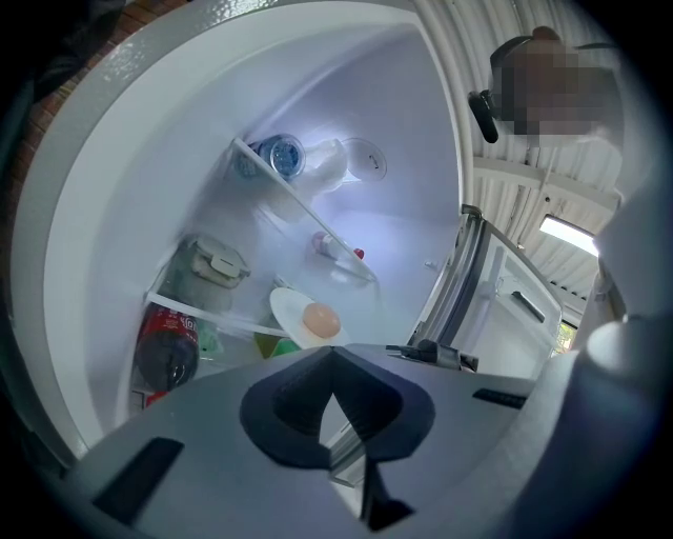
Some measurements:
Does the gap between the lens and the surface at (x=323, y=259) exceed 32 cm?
Yes
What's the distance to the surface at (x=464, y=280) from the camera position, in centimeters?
About 29.7 cm
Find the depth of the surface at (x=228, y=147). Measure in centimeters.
About 13.6 cm
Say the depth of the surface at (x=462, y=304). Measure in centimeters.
About 28.4 cm
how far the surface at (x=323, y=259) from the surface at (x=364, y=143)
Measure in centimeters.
About 37.9 cm
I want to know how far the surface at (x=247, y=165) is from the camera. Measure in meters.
About 0.212 m
